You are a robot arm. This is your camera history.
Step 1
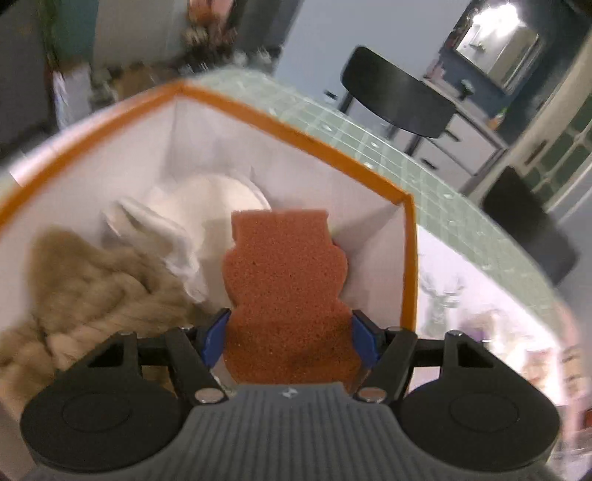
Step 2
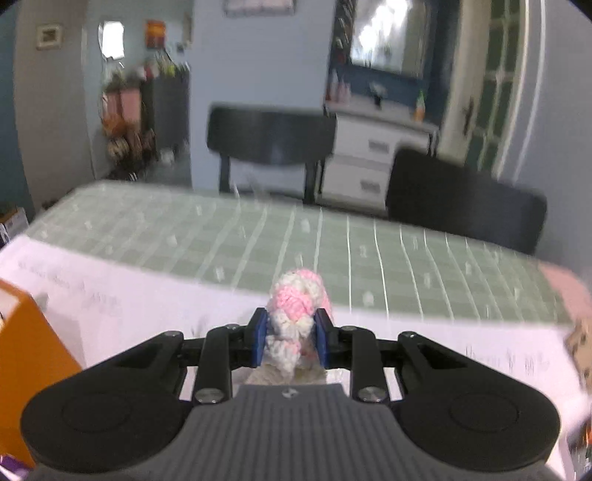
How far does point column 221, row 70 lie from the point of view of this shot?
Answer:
About 1.450 m
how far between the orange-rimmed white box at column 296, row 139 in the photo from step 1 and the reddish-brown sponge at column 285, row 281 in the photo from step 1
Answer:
About 0.121 m
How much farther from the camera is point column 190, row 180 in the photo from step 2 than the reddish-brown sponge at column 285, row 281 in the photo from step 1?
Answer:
2.211 m
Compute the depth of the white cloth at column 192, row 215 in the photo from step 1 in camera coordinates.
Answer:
About 0.217 m
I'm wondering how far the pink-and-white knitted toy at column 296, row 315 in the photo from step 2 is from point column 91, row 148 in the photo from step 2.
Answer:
About 2.737 m
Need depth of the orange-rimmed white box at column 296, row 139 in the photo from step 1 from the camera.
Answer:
About 0.201 m
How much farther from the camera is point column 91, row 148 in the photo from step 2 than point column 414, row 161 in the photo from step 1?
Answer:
1.388 m
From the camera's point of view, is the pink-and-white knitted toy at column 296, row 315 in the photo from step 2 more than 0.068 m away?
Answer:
Yes
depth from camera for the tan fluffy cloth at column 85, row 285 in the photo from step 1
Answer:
About 0.112 m
